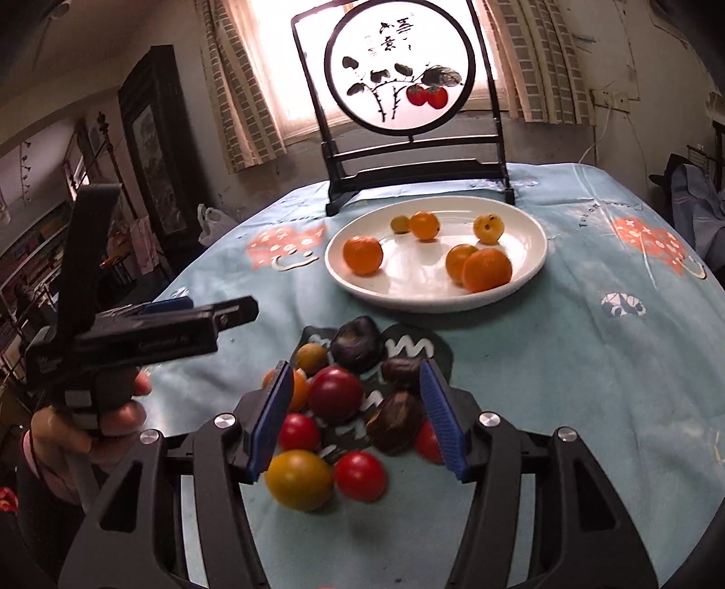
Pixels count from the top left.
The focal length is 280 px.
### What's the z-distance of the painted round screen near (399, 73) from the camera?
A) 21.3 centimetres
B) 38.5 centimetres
B)

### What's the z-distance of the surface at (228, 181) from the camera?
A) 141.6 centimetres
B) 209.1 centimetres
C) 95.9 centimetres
A)

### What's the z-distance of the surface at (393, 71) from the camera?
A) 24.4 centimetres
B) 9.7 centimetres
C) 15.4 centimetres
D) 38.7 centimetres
D)

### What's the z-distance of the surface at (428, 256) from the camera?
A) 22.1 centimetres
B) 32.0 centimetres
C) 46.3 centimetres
B)

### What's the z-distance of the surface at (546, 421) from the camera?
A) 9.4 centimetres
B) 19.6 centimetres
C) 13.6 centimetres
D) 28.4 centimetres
C)

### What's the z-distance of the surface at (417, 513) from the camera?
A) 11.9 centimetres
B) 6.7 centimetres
A)

